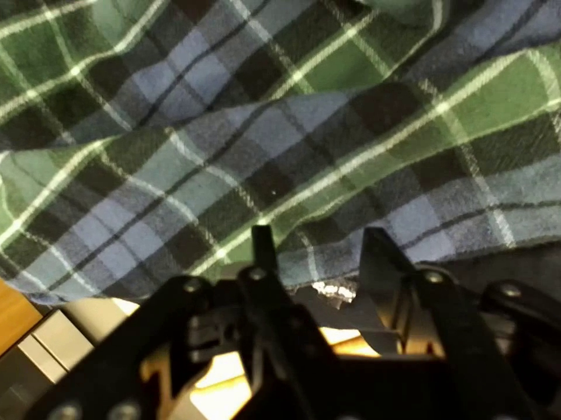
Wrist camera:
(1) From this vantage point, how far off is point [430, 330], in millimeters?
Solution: 101 millimeters
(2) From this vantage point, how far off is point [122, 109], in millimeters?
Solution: 213 millimeters
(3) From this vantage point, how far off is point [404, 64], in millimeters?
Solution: 165 millimeters
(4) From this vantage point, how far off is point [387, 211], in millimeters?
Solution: 189 millimeters
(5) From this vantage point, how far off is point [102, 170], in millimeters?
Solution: 185 millimeters
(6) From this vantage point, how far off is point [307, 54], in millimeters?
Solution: 188 millimeters
